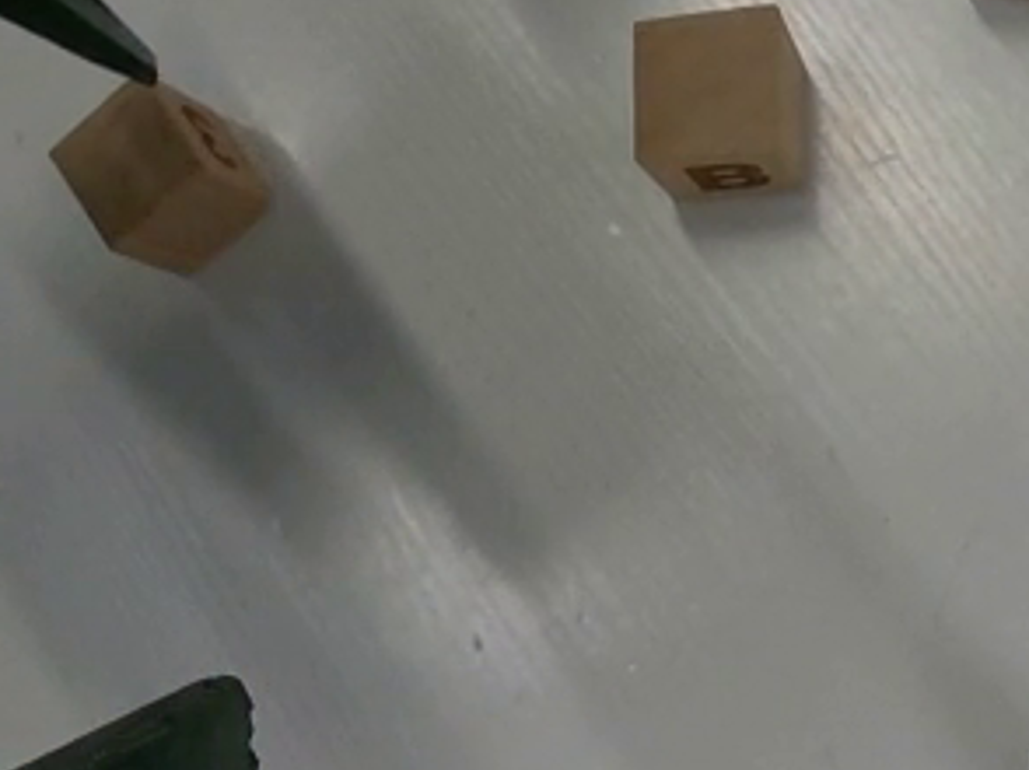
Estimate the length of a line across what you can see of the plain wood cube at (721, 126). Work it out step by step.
Actual size: about 3.5 cm
Opposite edges: (721, 12), (721, 194)
Apparent size = 194 - 12 = 182 px
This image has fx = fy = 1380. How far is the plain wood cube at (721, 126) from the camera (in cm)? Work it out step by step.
Depth = focal length * actual size / apparent size = 1380 * 3.5 / 182 = 26.5 cm
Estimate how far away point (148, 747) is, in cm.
12.4
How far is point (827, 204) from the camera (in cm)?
29.4
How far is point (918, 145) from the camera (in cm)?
28.9
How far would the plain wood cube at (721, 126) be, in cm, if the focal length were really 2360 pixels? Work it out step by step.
Depth = focal length * actual size / apparent size = 2360 * 3.5 / 182 = 45.4 cm
